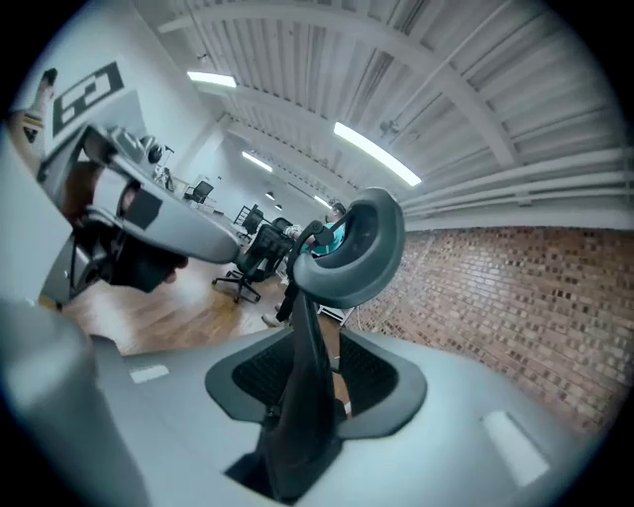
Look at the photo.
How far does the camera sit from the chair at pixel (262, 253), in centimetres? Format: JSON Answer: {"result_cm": 163}
